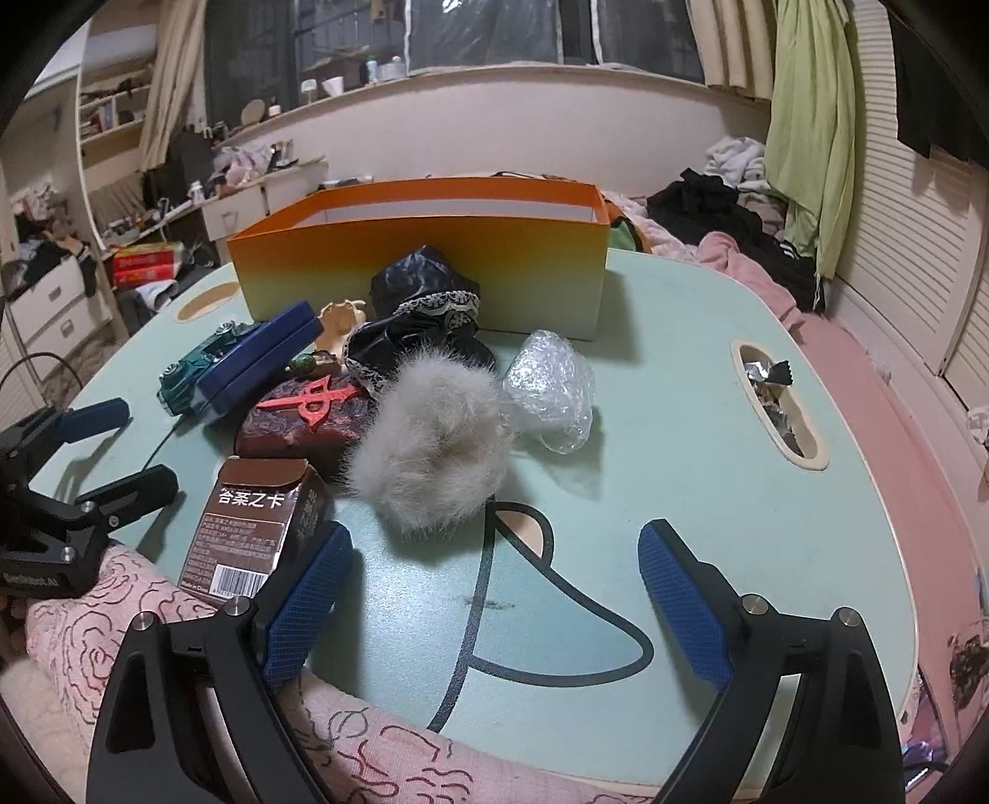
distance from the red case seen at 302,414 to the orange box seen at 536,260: 12.2 cm
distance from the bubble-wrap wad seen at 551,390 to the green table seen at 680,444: 6.5 cm
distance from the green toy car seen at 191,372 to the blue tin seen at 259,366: 6.9 cm
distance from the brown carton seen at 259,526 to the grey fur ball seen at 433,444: 6.1 cm
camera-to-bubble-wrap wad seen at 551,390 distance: 12.8 cm
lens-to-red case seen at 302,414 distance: 12.3 cm
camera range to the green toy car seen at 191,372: 15.3 cm
